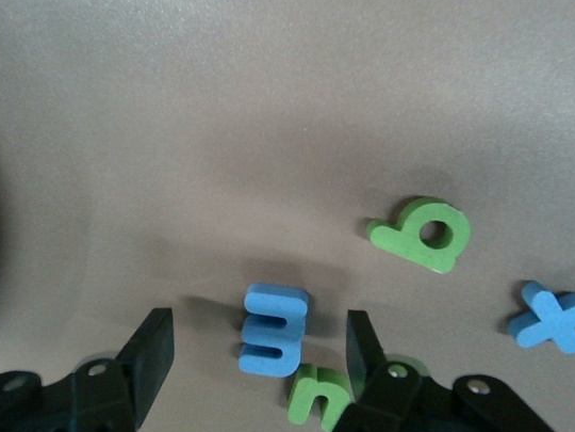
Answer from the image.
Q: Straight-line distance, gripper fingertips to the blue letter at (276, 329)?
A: 0.011 m.
